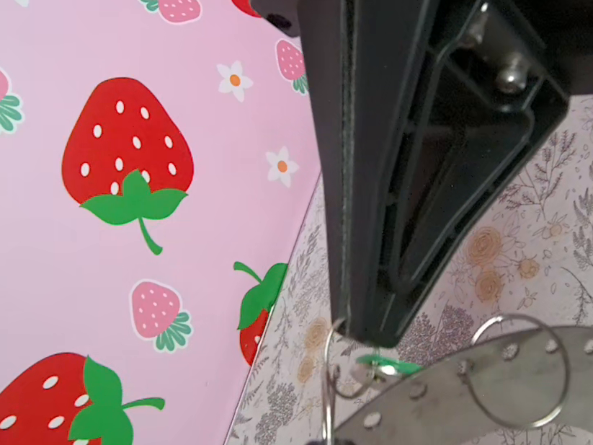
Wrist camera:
Need depth of the surface at (x=167, y=285) from the camera. Report lengths in mm. Roughly is fine. Spell it out.
Six hundred seventy-three millimetres
please estimate depth for the surface at (x=274, y=210)
Report lengths in mm. Roughly is fine. Spell it out.
Seven hundred seventy-nine millimetres
What is the Euclidean distance between the surface at (x=171, y=228) and the surface at (x=274, y=210), in mm? Roughly is fine. Spell it out.
One hundred sixty-nine millimetres
Which one's nearer, the surface at (x=171, y=228) or the surface at (x=372, y=234)?
The surface at (x=372, y=234)
Distance of the surface at (x=382, y=5) from the lens, in mm? Roughly is fine. Spell it out.
Ninety-seven millimetres
